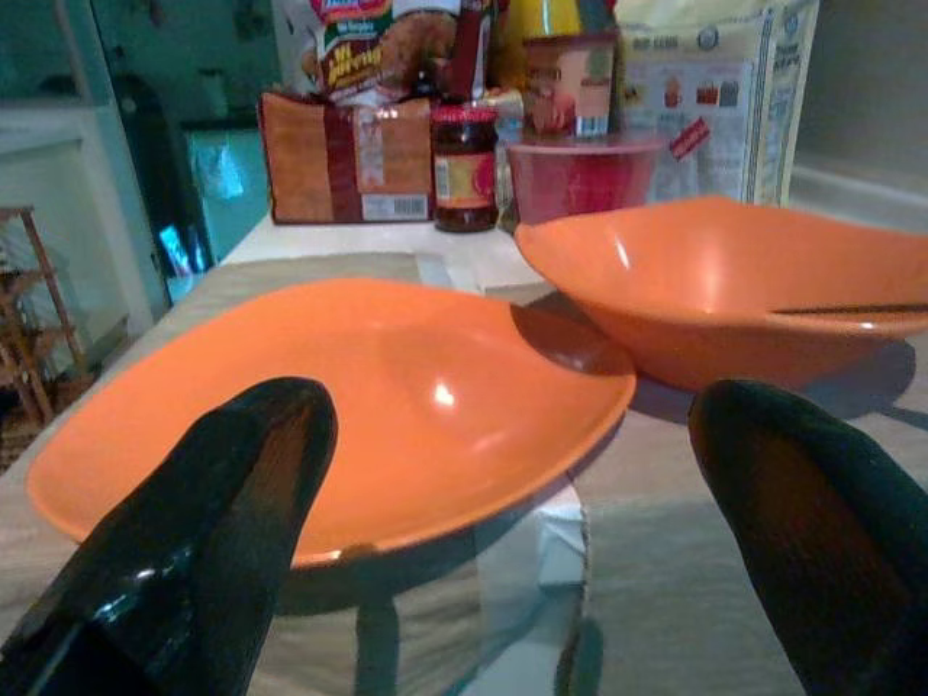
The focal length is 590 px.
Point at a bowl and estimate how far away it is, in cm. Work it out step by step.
Position in the image: (561, 177)
Edges: (514, 184), (654, 159)
Size in pixels = √((654 - 514)² + (184 - 159)²) = 142 px
True size ≈ 11.1 cm
Distance from the camera = focal length × true size / size in pixels = 590 × 11.1 / 142 = 46.1 cm
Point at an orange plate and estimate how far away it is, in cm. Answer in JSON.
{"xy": [471, 399], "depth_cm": 25.8}
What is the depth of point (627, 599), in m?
0.226
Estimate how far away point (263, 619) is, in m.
0.076
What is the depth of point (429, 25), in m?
0.521
